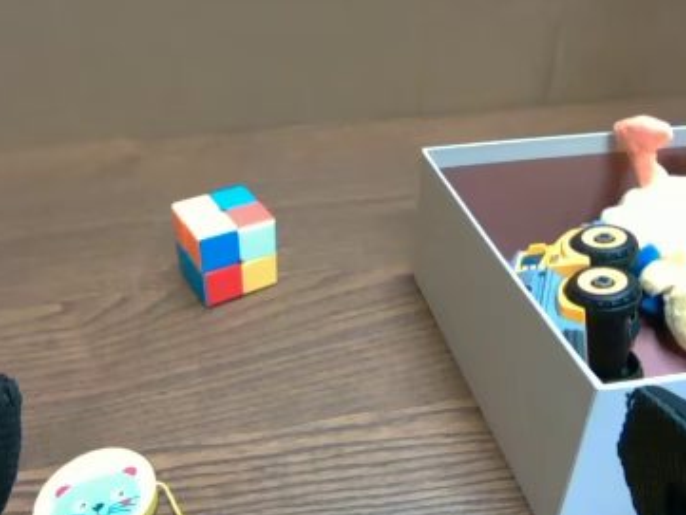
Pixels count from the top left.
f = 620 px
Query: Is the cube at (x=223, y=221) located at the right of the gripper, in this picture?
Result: nope
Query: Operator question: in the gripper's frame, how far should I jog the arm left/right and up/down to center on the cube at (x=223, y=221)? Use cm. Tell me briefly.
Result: Go 6cm left and 11cm down.
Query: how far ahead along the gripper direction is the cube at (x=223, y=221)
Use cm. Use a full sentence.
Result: The remaining forward travel before the fingers are even with the cube at (x=223, y=221) is 25cm.
